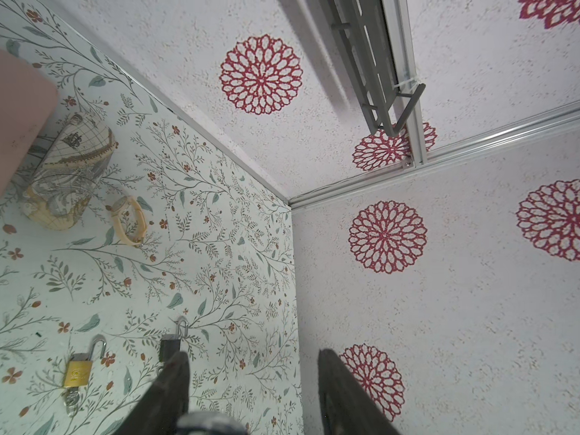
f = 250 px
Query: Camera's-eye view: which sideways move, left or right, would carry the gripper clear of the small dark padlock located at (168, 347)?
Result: right
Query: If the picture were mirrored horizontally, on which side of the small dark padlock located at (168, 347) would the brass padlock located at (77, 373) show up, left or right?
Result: right
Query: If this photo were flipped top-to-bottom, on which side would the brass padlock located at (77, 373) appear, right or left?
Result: left
